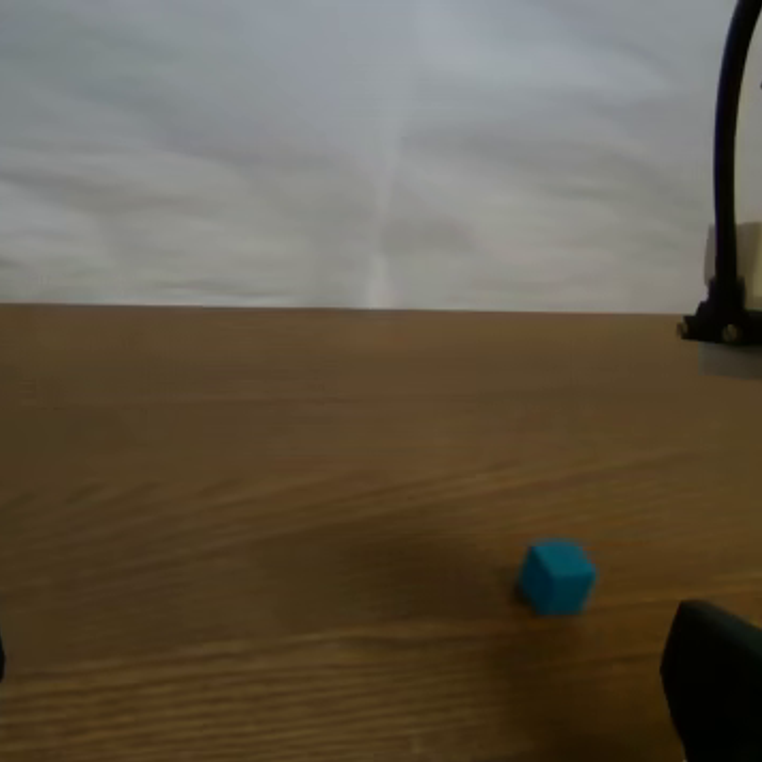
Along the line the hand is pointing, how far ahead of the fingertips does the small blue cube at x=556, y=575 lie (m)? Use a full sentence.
Along the tool axis, the small blue cube at x=556, y=575 sits beyond the tool tip by 0.206 meters.
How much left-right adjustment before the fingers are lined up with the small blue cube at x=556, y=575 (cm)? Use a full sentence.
Lining my fingers up with the small blue cube at x=556, y=575 takes a sideways move of 10.4 centimeters right.
